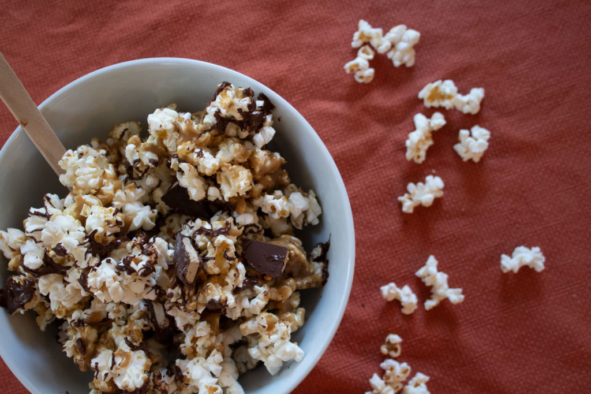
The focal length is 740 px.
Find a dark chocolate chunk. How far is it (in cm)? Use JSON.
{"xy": [186, 260], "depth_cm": 35.3}
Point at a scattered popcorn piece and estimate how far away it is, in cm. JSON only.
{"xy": [451, 97], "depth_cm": 48.3}
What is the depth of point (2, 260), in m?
0.38
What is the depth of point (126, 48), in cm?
47.2
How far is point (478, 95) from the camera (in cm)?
48.4
